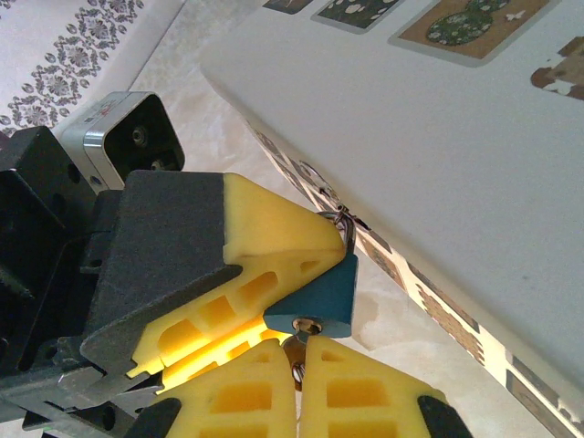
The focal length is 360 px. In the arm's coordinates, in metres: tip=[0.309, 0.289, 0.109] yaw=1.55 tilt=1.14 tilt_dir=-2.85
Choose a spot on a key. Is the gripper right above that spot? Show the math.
Key: pixel (298, 345)
Where the gripper would land: (413, 400)
Error right in the picture: about 0.006 m (as if seen from straight overhead; perspective puts the point's pixel left of the landing spot)
Error up in the picture: about 0.001 m
Picture right, in the arm's axes = (cos(yaw), sin(yaw)) = (cos(1.55), sin(1.55)) = (0.021, 1.000)
Picture up, in the arm's axes = (-sin(yaw), cos(yaw)) = (-1.000, 0.021)
Move = error right * picture right + error up * picture up = 0.006 * (0.021, 1.000) + 0.001 * (-1.000, 0.021) = (-0.001, 0.006) m
New position = tip + move = (0.309, 0.289) + (-0.001, 0.006) = (0.308, 0.295) m
Length of the move = sqrt((-0.001)^2 + 0.006^2) = 0.006 m
Lined up (within 0.02 m)? 0.006 < 0.02, so yes
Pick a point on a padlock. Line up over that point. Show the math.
Padlock: pixel (315, 290)
Where the gripper would land: (413, 400)
Error right in the picture: about 0.008 m (as if seen from straight overhead; perspective puts the point's pixel left of the landing spot)
Error up in the picture: about 0.017 m
Picture right, in the arm's axes = (cos(yaw), sin(yaw)) = (cos(1.55), sin(1.55)) = (0.021, 1.000)
Picture up, in the arm's axes = (-sin(yaw), cos(yaw)) = (-1.000, 0.021)
Move = error right * picture right + error up * picture up = 0.008 * (0.021, 1.000) + 0.017 * (-1.000, 0.021) = (-0.017, 0.008) m
New position = tip + move = (0.309, 0.289) + (-0.017, 0.008) = (0.292, 0.297) m
Length of the move = sqrt((-0.017)^2 + 0.008^2) = 0.019 m
Lined up already (within 0.02 m)? 0.019 < 0.02, so yes
